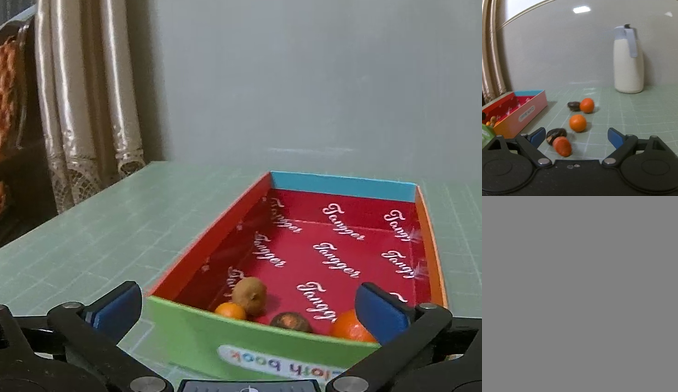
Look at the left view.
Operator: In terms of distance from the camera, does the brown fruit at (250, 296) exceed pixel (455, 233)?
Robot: no
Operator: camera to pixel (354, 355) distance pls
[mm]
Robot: From the viewpoint of this photo, pixel (354, 355) is 144mm away.
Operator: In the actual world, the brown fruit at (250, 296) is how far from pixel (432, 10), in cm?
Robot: The direct distance between the brown fruit at (250, 296) and pixel (432, 10) works out to 51.0cm.
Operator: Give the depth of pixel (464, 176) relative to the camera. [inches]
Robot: The depth of pixel (464, 176) is 19.5in.
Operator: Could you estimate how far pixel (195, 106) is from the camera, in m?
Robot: The range from the camera to pixel (195, 106) is 0.663m.
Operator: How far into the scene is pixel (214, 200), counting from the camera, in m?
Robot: In this image, the depth of pixel (214, 200) is roughly 0.460m.
